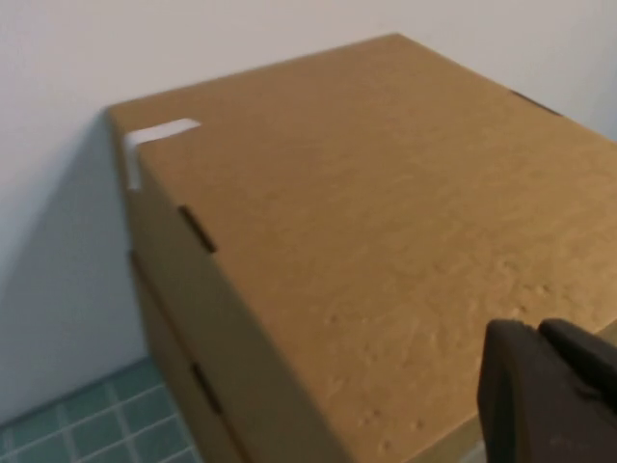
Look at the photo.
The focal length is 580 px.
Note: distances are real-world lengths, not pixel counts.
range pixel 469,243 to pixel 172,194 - 185 millimeters
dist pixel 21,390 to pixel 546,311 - 491 millimeters
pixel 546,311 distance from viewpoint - 302 millimeters
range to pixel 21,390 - 568 millimeters
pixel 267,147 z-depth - 419 millimeters
